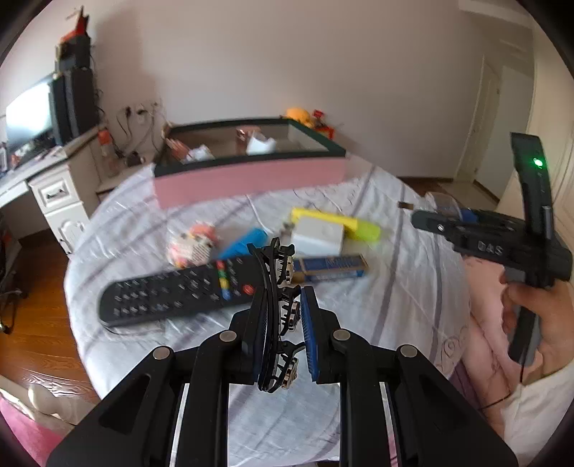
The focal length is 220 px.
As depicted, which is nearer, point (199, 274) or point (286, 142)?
point (199, 274)

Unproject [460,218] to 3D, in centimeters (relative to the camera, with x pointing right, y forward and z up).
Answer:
(19.8, 18.5, 1.9)

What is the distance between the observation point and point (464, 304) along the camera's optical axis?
17.2cm

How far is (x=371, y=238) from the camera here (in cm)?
23.4

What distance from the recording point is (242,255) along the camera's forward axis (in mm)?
178

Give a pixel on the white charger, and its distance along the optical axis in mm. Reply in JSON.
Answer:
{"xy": [318, 235], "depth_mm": 215}

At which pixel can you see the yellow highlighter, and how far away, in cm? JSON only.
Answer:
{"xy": [351, 226], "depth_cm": 23.3}

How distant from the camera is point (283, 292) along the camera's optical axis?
0.114 metres

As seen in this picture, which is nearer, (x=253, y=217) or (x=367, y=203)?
(x=253, y=217)

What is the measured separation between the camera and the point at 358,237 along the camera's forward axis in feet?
0.780

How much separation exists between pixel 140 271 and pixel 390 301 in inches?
9.30

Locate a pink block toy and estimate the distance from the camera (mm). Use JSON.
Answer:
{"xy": [194, 244], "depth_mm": 185}

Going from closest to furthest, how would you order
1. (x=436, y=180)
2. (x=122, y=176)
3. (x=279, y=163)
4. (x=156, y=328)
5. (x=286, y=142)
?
(x=156, y=328)
(x=279, y=163)
(x=286, y=142)
(x=122, y=176)
(x=436, y=180)

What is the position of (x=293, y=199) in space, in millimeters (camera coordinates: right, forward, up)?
(16, 295, 50)

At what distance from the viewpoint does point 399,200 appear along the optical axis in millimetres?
319

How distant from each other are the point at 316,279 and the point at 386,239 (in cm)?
11.3

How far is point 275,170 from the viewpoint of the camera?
289 millimetres

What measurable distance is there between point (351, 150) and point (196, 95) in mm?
1240

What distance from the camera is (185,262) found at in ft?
0.591

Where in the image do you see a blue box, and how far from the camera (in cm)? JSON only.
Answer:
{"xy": [330, 268], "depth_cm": 19.3}

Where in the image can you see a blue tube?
[244, 244]

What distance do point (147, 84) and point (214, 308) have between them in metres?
1.356

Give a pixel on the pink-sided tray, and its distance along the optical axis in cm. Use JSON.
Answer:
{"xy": [251, 178], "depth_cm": 28.3}
